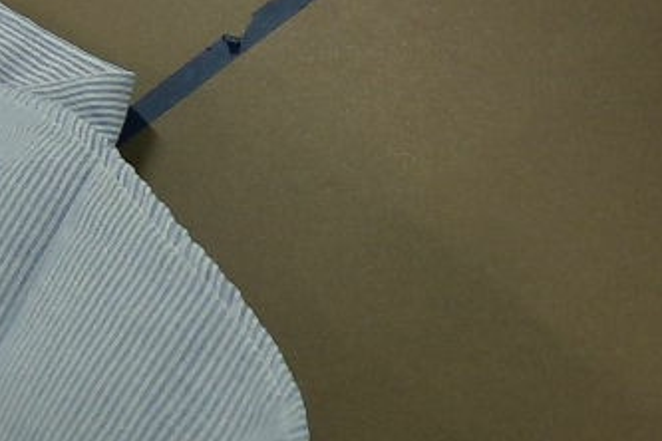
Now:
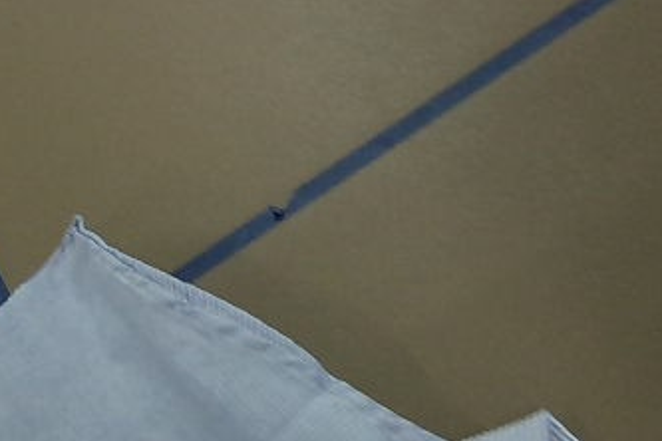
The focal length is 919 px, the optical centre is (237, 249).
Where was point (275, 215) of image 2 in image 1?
[231, 47]
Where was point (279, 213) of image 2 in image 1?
[236, 44]
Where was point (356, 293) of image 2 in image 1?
[351, 140]
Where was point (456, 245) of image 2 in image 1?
[489, 61]
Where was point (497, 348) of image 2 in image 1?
[562, 197]
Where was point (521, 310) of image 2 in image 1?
[593, 141]
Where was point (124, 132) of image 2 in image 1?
out of view
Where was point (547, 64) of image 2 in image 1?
out of view
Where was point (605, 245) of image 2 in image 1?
out of view
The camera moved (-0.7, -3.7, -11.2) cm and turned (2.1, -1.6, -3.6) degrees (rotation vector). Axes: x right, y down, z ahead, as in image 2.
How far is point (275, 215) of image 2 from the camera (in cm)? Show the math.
In image 1: (231, 47)
Lens distortion: small
With the camera's turn undone = (231, 47) rotated by (-2.1, 1.6, 3.6) degrees = (268, 83)
Shift in y = 83 - 215 = -132 px
Pixels from centre = 83 - 249 = -166 px
Depth = (focal length × move down - pixels from centre × move ahead) / shift = (919 × (-3.7) - (-166) × (-11.2)) / (-132) = (-3400.3 - 1859.2) / (-132) = -5259.5 / (-132) = 39.8 cm
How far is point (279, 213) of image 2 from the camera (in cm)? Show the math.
In image 1: (236, 44)
Lens distortion: small
With the camera's turn undone = (236, 44) rotated by (-2.1, 1.6, 3.6) degrees = (273, 80)
Shift in y = 80 - 213 = -133 px
Pixels from centre = 80 - 249 = -169 px
Depth = (focal length × move down - pixels from centre × move ahead) / shift = (919 × (-3.7) - (-169) × (-11.2)) / (-133) = (-3400.3 - 1892.8) / (-133) = -5293.1 / (-133) = 39.8 cm
